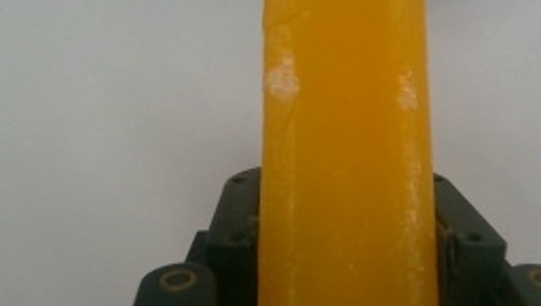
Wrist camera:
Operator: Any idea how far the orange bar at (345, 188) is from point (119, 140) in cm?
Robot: 15.6
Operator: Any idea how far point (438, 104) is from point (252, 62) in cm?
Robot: 8.8
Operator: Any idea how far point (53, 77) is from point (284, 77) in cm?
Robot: 17.5
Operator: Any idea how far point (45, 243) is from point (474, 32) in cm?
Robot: 21.7
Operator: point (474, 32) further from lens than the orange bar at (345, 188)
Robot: Yes.
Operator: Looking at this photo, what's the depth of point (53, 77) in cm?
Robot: 22.4
